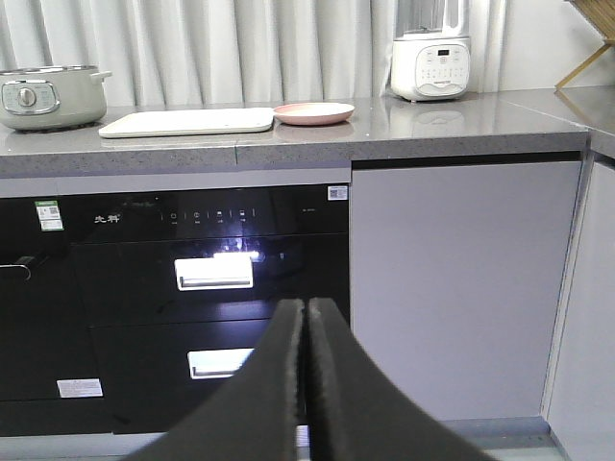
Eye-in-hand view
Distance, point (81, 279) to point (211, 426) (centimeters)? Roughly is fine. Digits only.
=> 109
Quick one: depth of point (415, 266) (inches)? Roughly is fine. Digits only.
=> 42
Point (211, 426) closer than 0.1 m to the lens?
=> Yep
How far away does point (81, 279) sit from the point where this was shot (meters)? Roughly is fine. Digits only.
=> 1.04
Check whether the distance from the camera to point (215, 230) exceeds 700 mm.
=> Yep
